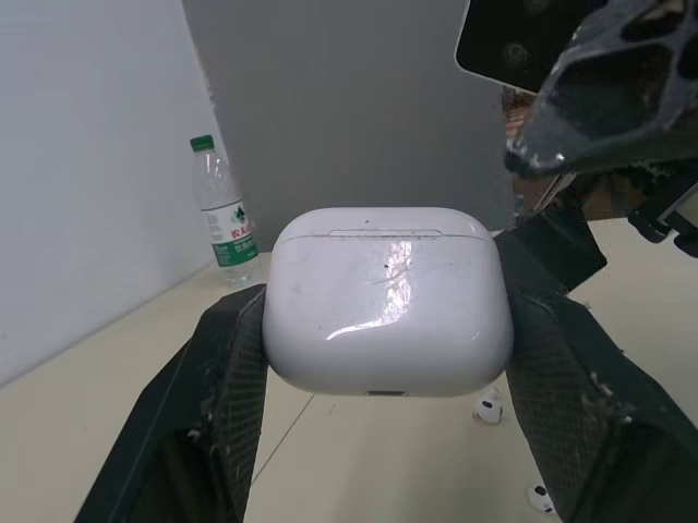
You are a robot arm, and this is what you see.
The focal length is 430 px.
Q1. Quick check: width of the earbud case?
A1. ~4.9 cm.

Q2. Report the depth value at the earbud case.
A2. ~8.4 cm.

